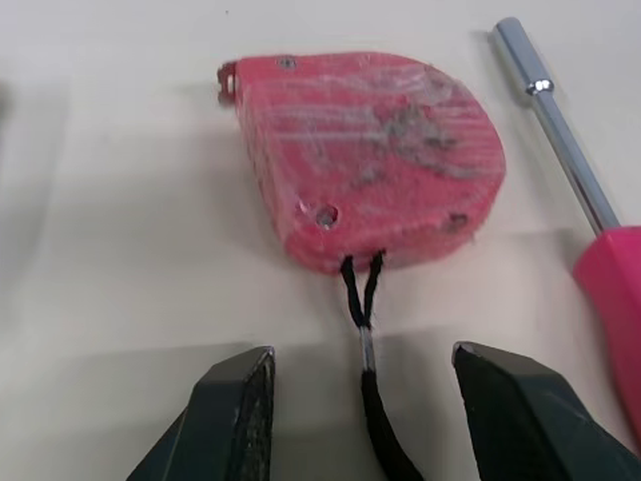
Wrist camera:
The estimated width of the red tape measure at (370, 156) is 2.3 inches.
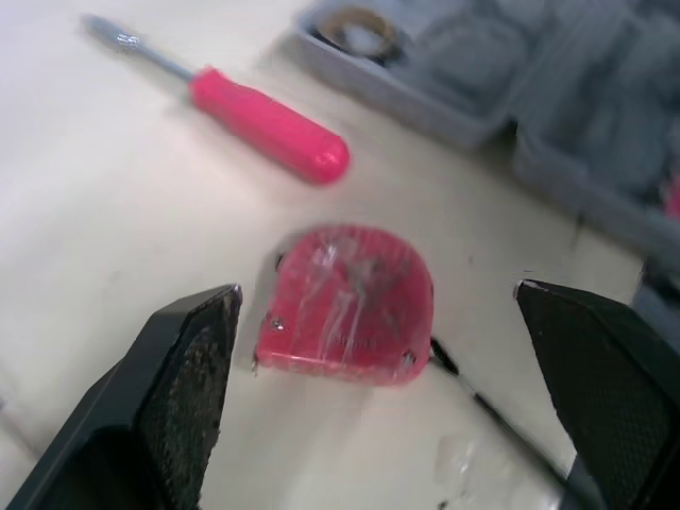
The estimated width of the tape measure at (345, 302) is 2.1 inches.
